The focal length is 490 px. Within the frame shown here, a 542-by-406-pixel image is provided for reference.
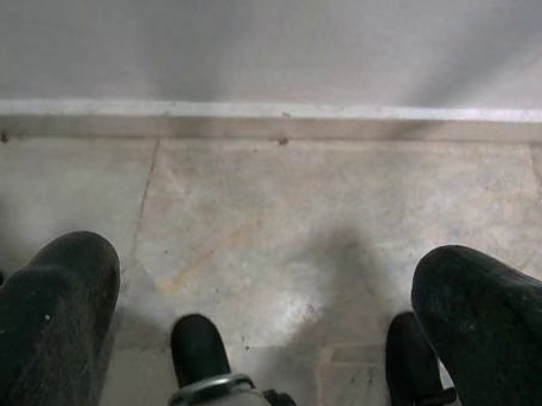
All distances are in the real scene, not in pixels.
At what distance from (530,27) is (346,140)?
0.931 ft

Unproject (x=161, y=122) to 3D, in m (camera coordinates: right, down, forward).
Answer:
(-0.141, -0.104, 0.614)

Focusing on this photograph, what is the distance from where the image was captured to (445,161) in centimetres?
72.3

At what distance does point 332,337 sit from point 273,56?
1.254 feet

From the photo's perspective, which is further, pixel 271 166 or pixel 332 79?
pixel 271 166

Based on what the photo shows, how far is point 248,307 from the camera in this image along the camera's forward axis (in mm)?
648

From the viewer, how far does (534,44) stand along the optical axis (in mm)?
488

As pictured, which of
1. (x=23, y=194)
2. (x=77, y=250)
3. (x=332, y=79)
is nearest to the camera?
(x=77, y=250)

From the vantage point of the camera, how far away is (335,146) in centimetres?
70.1

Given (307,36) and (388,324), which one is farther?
(388,324)

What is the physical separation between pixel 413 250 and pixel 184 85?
15.41 inches

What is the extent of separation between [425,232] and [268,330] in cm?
26.4

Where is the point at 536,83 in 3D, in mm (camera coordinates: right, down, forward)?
(304, -137, 576)

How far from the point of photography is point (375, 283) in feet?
2.23

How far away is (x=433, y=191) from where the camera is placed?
0.71 metres

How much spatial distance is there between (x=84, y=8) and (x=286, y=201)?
373 mm

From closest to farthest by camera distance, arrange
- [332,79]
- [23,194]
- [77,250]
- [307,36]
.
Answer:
[77,250] → [307,36] → [332,79] → [23,194]

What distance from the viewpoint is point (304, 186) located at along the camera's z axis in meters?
0.69

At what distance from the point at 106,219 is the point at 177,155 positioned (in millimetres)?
132

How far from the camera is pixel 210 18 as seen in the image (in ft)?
1.36

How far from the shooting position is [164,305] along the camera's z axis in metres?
0.63

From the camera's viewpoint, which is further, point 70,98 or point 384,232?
point 384,232

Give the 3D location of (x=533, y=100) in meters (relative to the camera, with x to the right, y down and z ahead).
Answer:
(0.324, -0.128, 0.622)
